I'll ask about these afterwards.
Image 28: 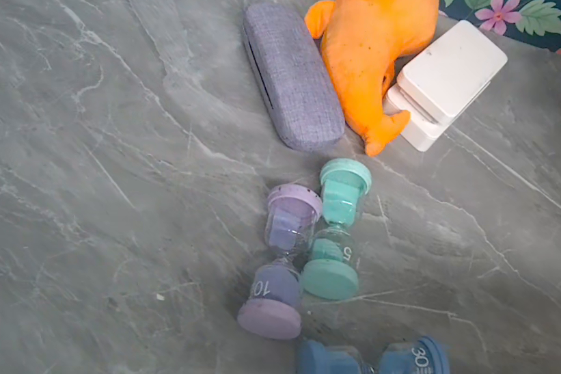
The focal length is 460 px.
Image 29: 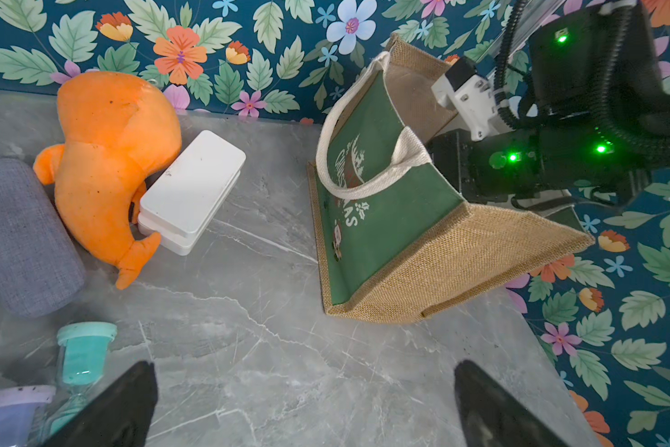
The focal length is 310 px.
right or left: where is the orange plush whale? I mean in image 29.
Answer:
left
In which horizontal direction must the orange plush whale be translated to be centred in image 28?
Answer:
left
